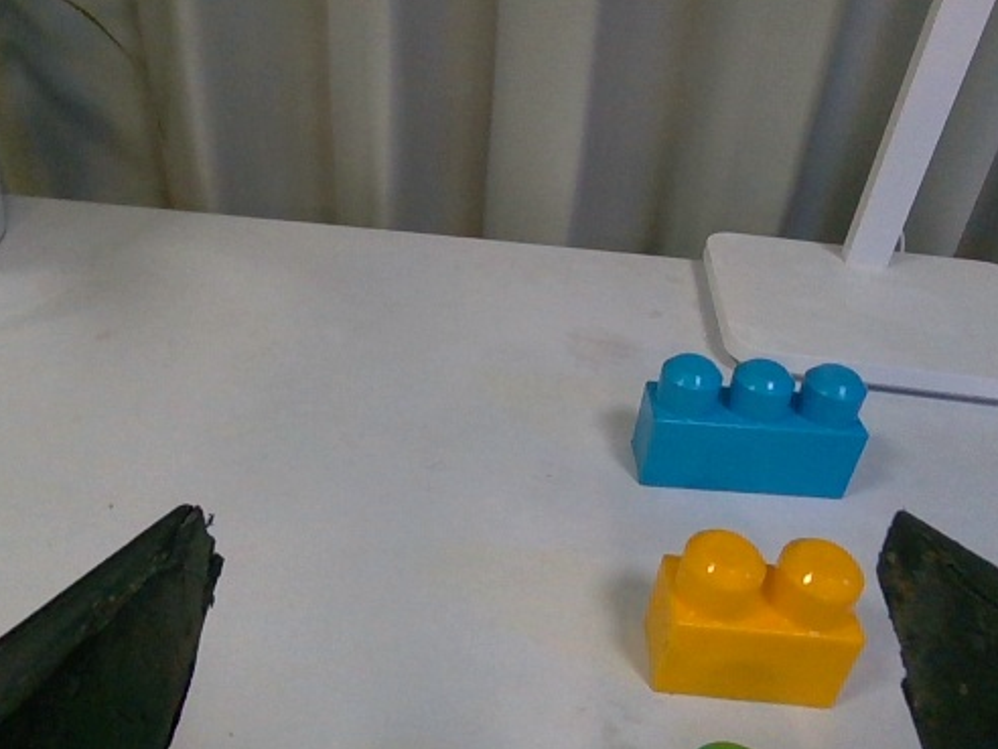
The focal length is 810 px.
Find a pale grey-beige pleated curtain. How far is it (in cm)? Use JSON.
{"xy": [485, 51], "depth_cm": 61.1}
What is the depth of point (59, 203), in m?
0.61
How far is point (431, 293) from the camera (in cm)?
53.1
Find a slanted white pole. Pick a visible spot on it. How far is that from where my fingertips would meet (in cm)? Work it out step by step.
Where the fingertips would meet: at (543, 534), depth ~ 10.2 cm
Slanted white pole: at (940, 72), depth ~ 47.9 cm
Ahead = object depth - fingertip depth = 47.9 - 10.2 = 37.7 cm
Right of the fingertips ~ 27.5 cm
Down from the fingertips ~ -20.7 cm
Straight-line distance = sqrt(ahead**2 + right**2 + down**2) = sqrt(37.7**2 + 27.5**2 + (-20.7)**2) = 51.0 cm
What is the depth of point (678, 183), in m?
0.65
